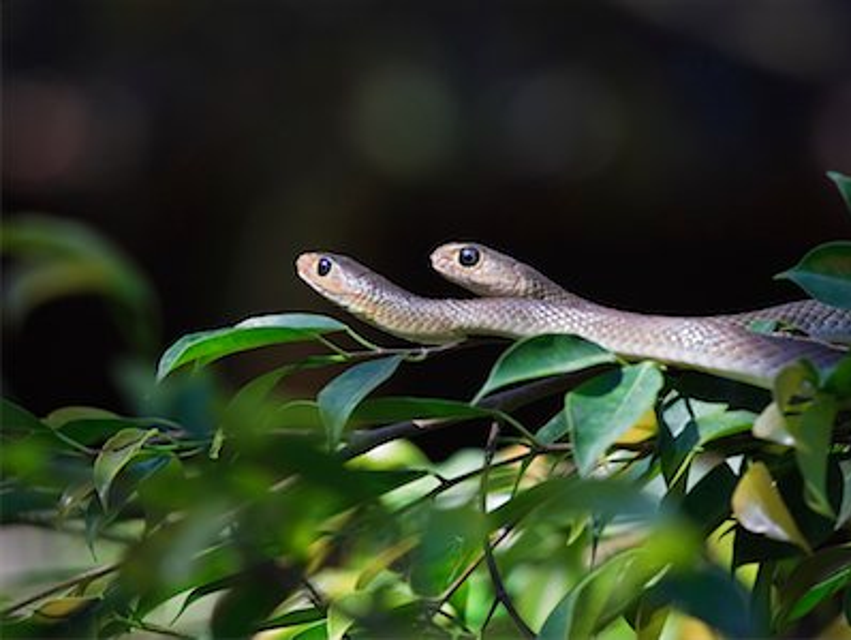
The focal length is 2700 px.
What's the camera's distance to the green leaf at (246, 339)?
97.1 centimetres.
